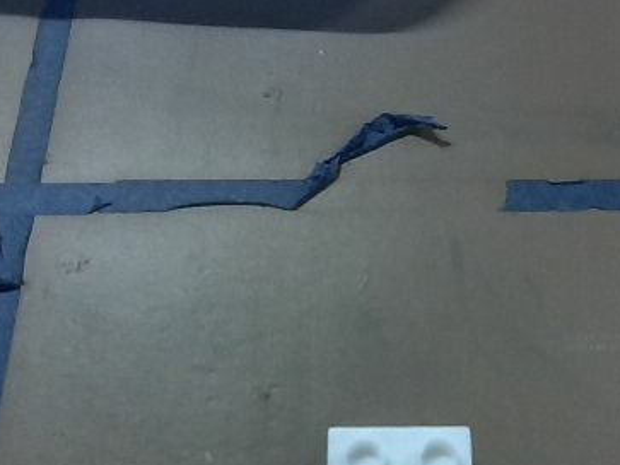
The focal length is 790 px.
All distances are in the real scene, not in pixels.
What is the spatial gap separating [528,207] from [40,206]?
136mm

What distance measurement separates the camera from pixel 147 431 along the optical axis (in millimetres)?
199

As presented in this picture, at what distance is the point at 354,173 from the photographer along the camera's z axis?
22.8cm

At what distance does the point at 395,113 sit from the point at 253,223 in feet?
0.178

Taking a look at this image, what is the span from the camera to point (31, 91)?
0.246 m

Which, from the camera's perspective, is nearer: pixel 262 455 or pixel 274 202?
pixel 262 455

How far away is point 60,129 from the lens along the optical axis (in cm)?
24.0

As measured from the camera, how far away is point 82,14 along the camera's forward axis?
0.259m

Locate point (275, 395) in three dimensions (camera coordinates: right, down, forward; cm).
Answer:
(-0.9, 4.1, 20.1)

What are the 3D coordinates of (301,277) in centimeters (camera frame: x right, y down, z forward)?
(-0.2, 1.2, 21.5)

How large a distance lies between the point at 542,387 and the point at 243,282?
0.083 meters

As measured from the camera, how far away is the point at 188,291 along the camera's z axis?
215 mm

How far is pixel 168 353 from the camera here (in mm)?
207

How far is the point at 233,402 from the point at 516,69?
131mm

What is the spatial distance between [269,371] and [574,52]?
13.7 centimetres

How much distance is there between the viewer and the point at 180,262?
21.9 cm

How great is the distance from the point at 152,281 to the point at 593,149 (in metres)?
0.131

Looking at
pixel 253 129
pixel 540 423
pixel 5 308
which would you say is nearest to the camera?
pixel 540 423

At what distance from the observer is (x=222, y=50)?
0.250m

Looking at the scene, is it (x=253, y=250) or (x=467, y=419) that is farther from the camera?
(x=253, y=250)

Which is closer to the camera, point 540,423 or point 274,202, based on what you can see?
point 540,423

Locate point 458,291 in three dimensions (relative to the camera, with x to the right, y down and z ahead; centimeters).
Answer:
(4.0, 1.6, 21.0)

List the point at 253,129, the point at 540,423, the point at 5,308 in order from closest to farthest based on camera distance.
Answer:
the point at 540,423
the point at 5,308
the point at 253,129
